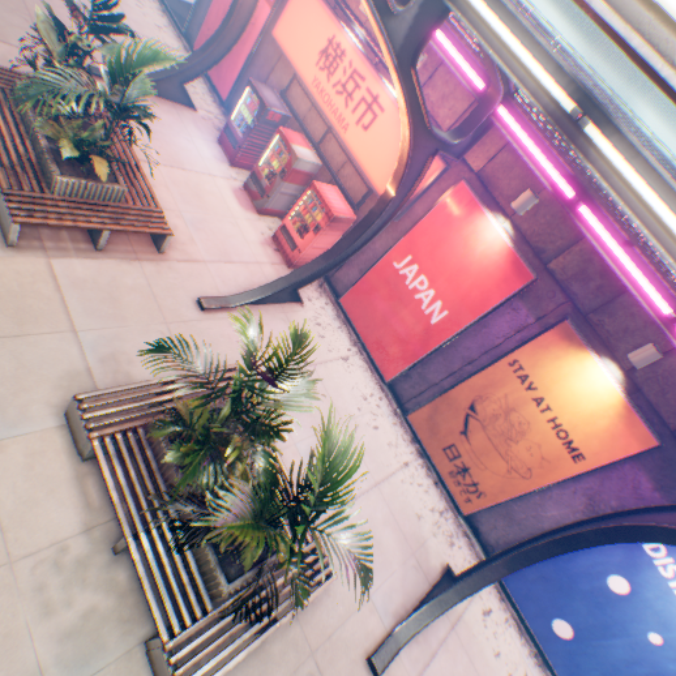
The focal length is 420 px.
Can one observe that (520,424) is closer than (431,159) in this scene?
No

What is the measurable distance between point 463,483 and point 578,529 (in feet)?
8.97

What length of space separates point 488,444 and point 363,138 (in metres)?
7.72

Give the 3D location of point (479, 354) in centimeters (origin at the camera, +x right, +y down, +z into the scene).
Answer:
(312, 36, 919)

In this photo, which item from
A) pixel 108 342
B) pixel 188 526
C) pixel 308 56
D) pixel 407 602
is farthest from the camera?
pixel 308 56

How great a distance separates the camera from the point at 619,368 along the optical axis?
7561mm

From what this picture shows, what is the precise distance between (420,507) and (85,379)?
7.21 metres

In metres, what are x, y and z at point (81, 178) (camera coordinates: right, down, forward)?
(-4.54, -2.83, 7.45)

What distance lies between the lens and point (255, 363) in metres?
4.71

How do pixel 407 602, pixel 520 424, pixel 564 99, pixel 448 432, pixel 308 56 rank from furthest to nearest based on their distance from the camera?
pixel 308 56 > pixel 448 432 > pixel 520 424 > pixel 407 602 > pixel 564 99

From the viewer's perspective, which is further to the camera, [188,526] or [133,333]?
[133,333]

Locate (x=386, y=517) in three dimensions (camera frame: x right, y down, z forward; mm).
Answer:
(1015, 3717, 8587)

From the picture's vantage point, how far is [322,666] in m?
6.22

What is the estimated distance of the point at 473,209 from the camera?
28.9 ft

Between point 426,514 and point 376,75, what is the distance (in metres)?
10.1

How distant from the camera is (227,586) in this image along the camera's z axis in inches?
203

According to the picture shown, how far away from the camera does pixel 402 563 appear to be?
8192 mm

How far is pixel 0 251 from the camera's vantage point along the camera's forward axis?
669cm

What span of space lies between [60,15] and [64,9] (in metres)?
0.40

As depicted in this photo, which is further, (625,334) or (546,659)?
(546,659)

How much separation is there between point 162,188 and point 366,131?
5.02 metres

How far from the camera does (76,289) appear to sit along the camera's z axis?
7.13 meters

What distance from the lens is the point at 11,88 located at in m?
7.88
